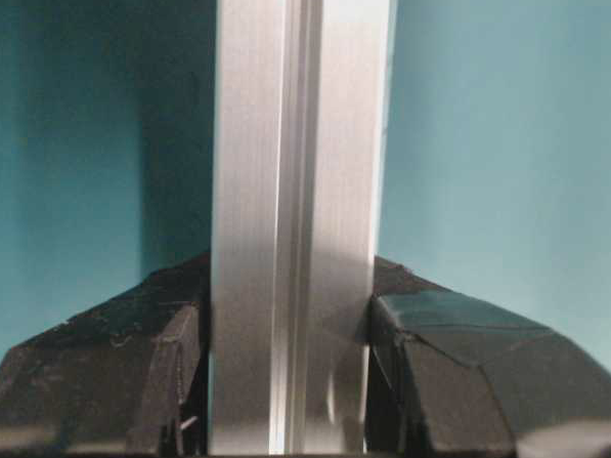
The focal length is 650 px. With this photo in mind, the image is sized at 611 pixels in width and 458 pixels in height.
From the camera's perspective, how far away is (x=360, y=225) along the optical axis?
0.384 feet

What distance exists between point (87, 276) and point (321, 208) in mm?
84

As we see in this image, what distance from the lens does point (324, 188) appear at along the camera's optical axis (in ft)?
0.378

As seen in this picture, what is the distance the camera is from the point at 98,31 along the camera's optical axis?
0.536ft

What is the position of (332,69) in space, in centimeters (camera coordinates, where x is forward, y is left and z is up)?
(11.3, -0.5, 2.8)

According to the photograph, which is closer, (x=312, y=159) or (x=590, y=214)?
(x=312, y=159)

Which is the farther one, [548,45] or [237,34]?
[548,45]

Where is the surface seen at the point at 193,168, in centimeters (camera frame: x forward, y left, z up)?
(16.9, 2.9, 1.6)

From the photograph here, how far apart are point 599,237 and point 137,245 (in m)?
0.124

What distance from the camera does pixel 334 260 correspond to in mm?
117

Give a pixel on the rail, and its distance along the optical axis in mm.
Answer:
(297, 195), 119 mm

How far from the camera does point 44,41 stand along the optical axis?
16.3cm

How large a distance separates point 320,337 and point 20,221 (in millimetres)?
95

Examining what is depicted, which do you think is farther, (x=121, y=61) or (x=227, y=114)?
(x=121, y=61)

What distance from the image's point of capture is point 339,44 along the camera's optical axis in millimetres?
113

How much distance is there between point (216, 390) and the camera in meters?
0.118

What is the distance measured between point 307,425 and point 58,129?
100 millimetres

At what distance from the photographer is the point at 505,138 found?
172 mm
